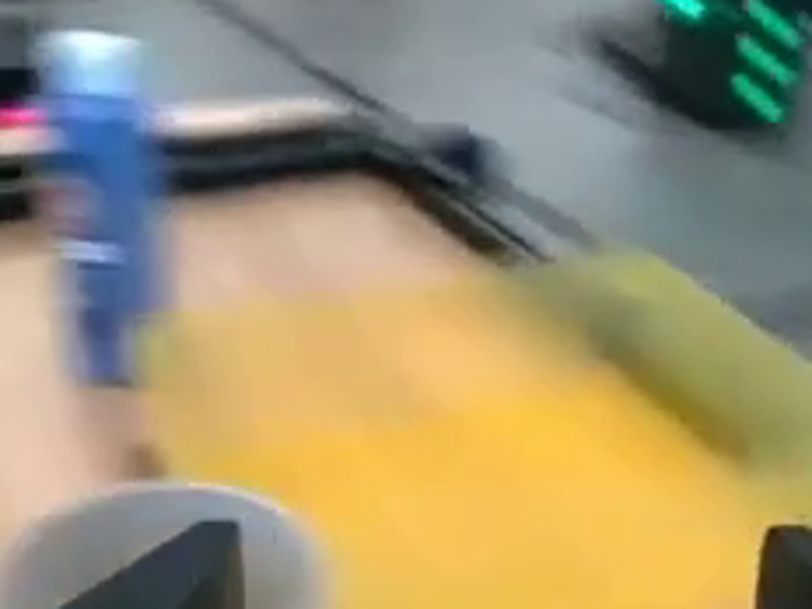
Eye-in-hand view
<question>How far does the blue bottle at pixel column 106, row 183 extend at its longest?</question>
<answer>about 0.165 meters</answer>
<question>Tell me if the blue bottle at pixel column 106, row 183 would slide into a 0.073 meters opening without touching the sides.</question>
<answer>yes</answer>
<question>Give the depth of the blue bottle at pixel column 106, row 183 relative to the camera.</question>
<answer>about 0.509 meters</answer>
